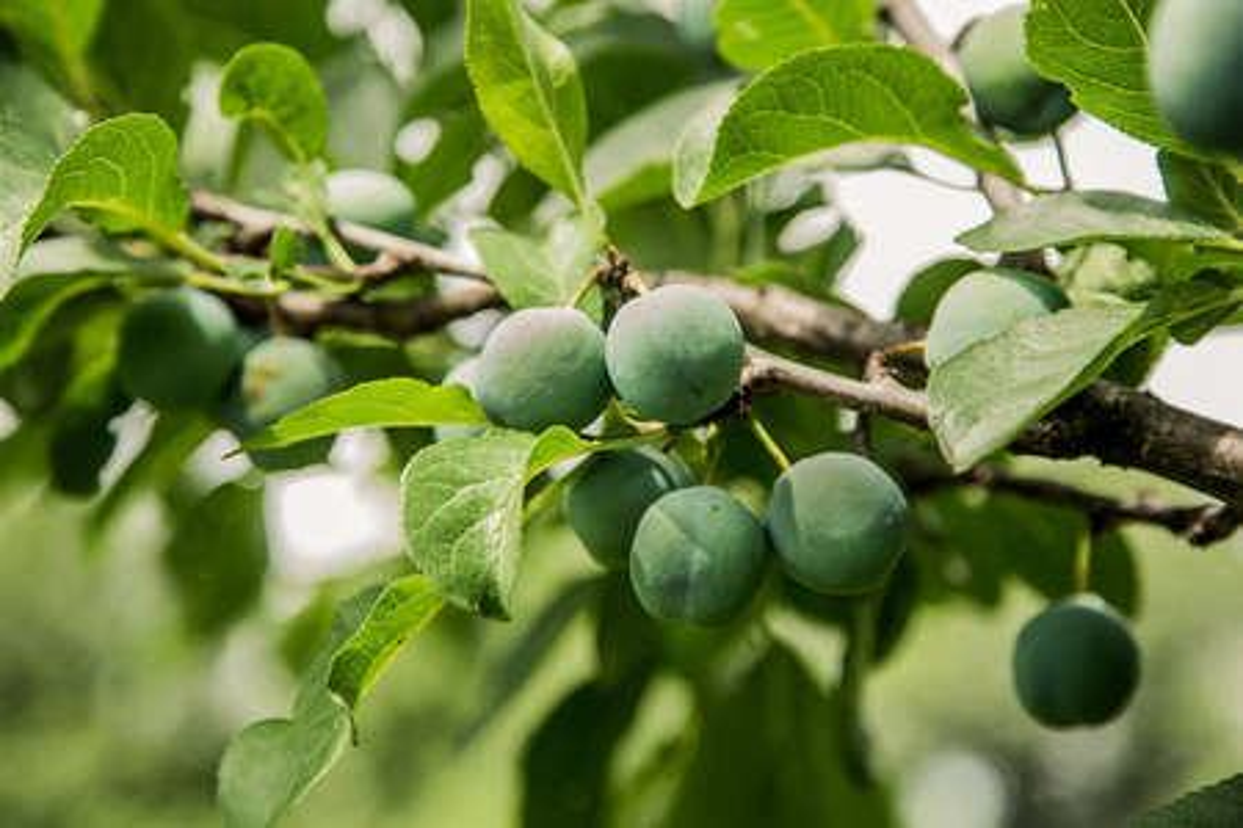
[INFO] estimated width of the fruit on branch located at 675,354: 2.8 cm
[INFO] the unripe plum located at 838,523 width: 2.8 cm
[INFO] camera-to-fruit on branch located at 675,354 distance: 35.3 cm
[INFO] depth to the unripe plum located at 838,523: 36.6 cm
